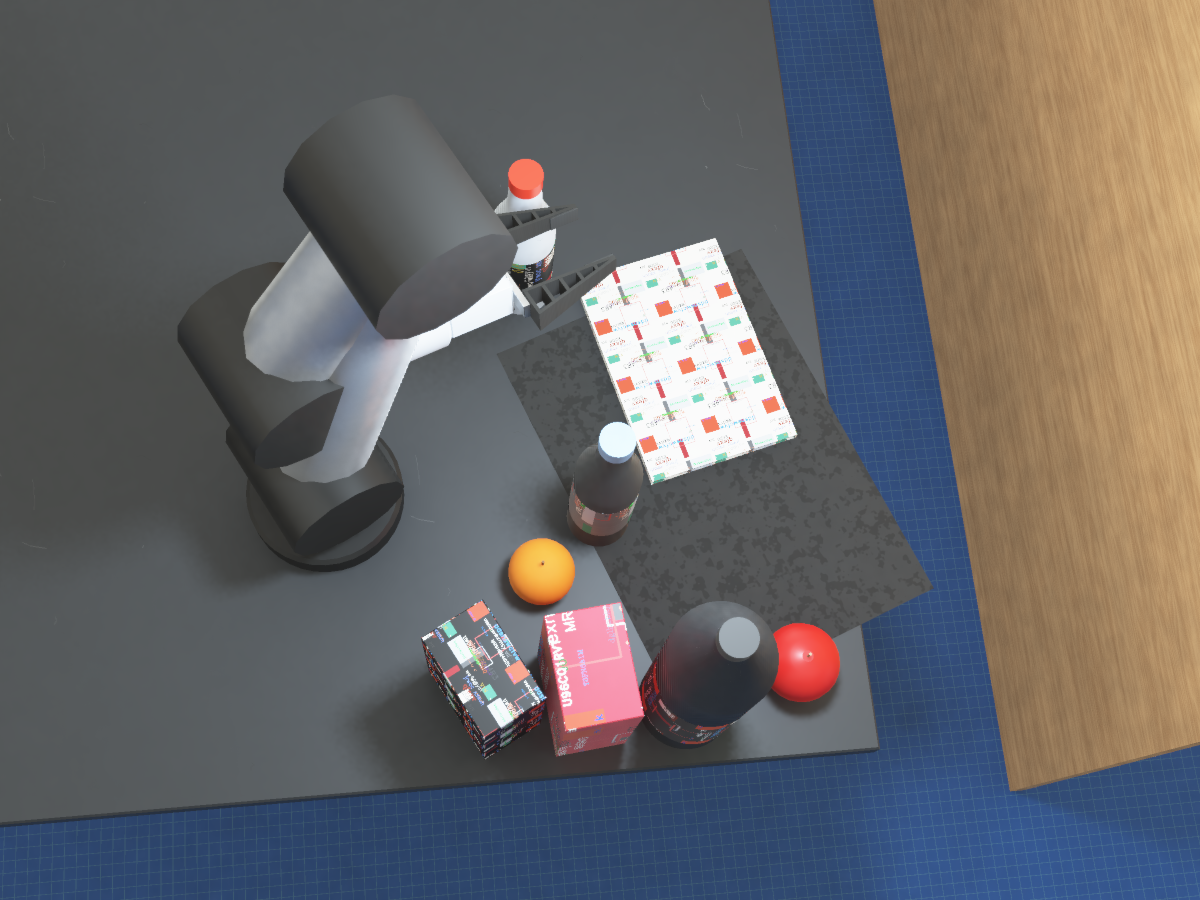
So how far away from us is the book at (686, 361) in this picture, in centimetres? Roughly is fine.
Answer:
That's 144 centimeters.
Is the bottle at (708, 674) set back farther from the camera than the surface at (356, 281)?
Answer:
yep
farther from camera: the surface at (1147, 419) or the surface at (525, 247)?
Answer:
The surface at (1147, 419), I'd say.
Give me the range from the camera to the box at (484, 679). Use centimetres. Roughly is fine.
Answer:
About 118 centimeters from the camera.
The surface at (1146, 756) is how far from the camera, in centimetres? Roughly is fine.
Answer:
Roughly 161 centimeters from the viewpoint.
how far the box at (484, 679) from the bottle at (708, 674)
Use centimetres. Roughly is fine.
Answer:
20 centimeters
